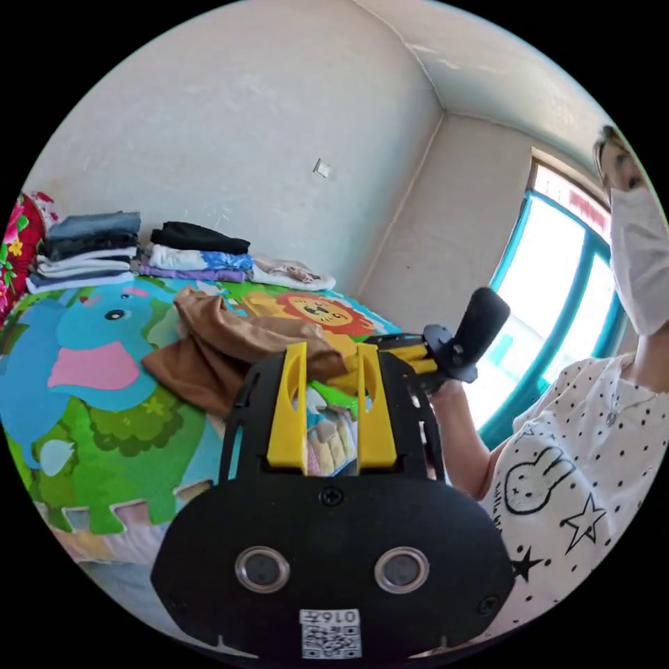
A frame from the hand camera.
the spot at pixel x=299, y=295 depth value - 0.876 meters
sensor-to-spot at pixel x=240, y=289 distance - 0.689 meters
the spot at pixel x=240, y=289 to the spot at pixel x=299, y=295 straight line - 0.273 meters
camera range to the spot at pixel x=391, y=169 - 1.346 meters
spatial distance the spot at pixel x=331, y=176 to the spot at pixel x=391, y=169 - 0.740 meters
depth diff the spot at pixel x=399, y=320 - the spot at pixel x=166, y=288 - 1.469 meters
